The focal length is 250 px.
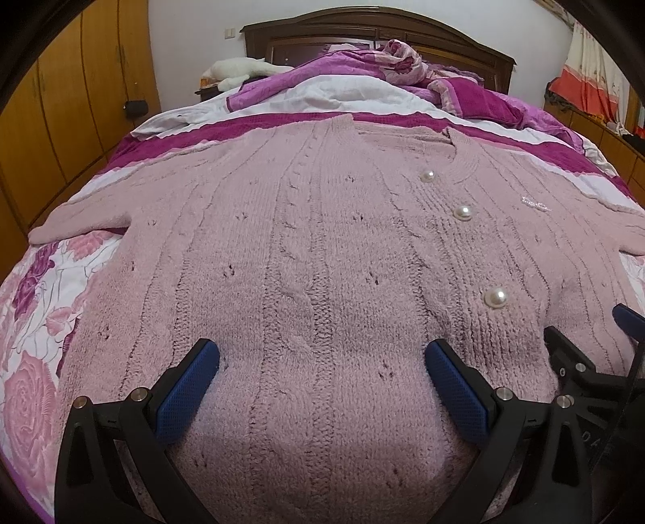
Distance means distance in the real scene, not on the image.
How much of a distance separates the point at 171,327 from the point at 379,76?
732 mm

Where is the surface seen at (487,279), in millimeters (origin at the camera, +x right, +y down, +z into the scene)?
(90, 5, 114)

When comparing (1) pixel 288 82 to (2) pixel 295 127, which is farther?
(1) pixel 288 82

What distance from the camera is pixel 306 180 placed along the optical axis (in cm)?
18.5

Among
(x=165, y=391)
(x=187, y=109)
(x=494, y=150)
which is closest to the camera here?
(x=165, y=391)

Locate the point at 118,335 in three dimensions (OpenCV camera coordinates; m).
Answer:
(-0.110, 0.035, 0.097)

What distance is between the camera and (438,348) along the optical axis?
8.9 cm

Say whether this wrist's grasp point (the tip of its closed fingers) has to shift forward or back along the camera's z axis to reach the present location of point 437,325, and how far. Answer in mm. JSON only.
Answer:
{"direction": "back", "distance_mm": 29}

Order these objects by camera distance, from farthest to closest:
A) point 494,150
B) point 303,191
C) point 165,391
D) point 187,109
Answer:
point 187,109 → point 494,150 → point 303,191 → point 165,391

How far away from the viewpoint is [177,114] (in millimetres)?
468

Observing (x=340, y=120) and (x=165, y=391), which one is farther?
(x=340, y=120)

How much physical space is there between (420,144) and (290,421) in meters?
0.304

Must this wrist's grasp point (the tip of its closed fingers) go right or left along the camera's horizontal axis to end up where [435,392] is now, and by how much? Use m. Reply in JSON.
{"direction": "right", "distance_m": 0.046}

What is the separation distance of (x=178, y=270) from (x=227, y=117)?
19.74 inches

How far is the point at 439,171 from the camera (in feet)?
0.696

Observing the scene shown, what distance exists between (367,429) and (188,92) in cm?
242.7

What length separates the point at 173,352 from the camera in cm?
9.6

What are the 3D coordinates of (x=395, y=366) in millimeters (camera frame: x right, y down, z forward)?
(30, 39, 92)

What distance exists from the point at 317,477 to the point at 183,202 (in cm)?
20.5

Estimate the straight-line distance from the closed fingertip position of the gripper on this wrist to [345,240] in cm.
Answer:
5.3

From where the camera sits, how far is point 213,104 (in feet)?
1.711

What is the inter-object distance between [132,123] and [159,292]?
217.3cm

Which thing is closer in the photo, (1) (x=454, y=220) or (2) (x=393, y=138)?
(1) (x=454, y=220)

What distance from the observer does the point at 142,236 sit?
0.148 m

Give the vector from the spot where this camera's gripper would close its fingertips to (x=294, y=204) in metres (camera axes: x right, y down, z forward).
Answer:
(-0.018, -0.079, 0.032)

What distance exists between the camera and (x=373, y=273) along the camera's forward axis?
122 mm

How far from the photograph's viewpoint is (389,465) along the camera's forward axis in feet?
0.214
